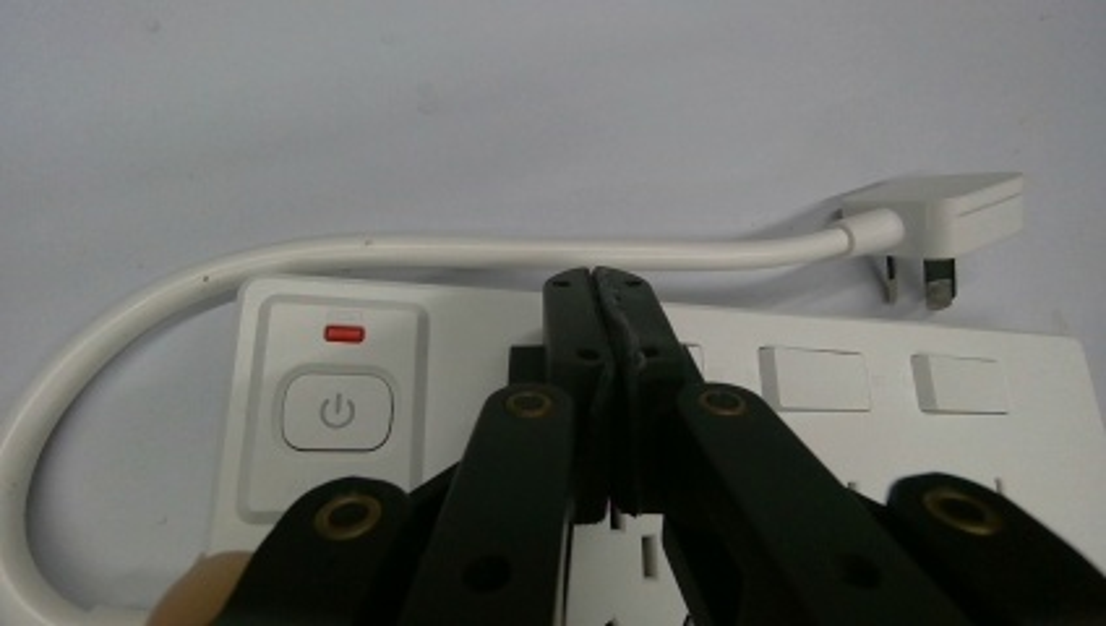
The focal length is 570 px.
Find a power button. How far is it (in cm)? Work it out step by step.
Pixel: (335, 418)
Endpoints: (283, 412), (392, 412)
Size in the image = 392 - 283 = 109 px
True size ≈ 1.8 cm
Distance from the camera = focal length × true size / size in the image = 570 × 1.8 / 109 = 9.4 cm
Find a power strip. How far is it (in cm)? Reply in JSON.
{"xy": [371, 363], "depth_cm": 10.1}
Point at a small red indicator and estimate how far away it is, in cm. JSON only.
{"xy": [340, 332], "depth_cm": 10.1}
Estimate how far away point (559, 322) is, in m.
0.088
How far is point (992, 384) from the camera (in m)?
0.140
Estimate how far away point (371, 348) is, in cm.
10.2
